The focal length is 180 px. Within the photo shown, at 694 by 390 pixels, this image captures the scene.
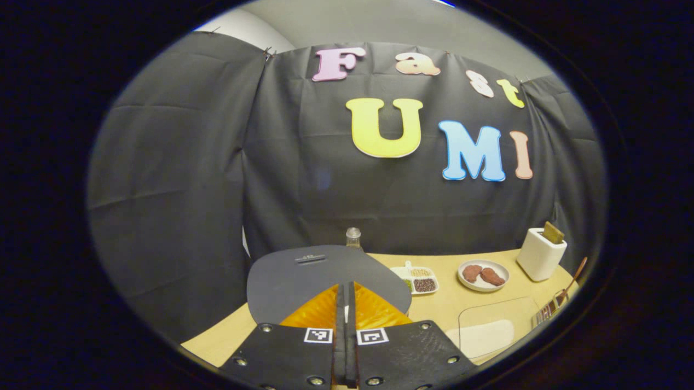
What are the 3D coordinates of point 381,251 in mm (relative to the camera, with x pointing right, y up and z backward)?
(156, -293, -745)

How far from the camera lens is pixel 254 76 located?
0.740 meters

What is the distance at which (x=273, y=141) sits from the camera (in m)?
0.786

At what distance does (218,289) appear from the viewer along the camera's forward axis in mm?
590

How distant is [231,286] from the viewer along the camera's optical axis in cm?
67.4

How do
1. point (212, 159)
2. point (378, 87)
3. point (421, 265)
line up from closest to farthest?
point (421, 265)
point (212, 159)
point (378, 87)

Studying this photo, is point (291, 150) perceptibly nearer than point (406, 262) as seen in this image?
No

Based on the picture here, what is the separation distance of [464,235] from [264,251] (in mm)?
1085

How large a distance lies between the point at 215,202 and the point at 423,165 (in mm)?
978

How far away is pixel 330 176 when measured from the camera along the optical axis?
2.474ft

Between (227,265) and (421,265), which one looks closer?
(421,265)

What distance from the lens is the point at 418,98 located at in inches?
26.93

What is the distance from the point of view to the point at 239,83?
2.189ft

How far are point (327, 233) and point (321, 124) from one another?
0.577m

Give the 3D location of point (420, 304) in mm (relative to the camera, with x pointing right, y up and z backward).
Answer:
(189, -320, -334)

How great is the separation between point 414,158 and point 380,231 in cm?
39.0

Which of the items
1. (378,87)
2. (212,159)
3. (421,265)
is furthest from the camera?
(378,87)

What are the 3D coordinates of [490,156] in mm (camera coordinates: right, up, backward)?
(718, 222, -638)

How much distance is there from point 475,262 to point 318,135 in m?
0.899

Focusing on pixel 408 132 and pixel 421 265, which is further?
pixel 408 132

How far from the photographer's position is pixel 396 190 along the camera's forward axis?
72.3 cm

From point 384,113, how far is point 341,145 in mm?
269

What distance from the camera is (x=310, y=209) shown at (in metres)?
0.777
